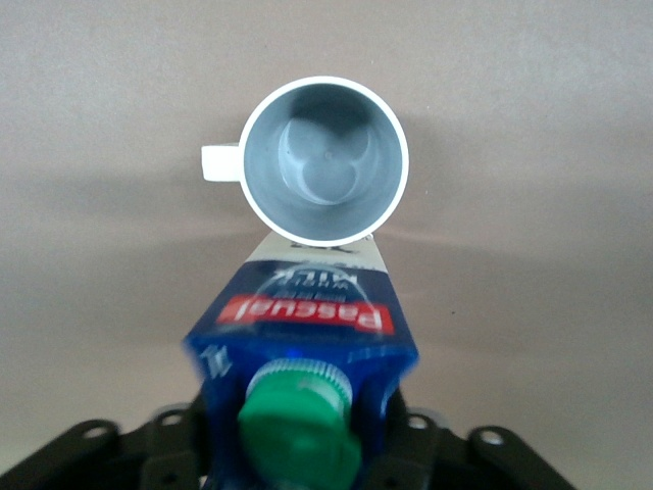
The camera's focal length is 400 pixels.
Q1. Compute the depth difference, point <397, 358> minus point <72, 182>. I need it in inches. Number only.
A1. -7.0

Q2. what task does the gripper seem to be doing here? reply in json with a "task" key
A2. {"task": "pouring milk from a carton into a mug"}

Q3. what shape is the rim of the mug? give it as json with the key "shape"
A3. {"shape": "circle"}

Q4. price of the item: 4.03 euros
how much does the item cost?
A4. it costs 4.03 euros.

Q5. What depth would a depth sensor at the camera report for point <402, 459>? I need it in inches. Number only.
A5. 3.6

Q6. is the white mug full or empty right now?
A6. the mug looks empty.

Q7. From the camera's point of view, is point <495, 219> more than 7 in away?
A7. Yes

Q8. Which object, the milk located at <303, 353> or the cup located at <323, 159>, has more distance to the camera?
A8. cup

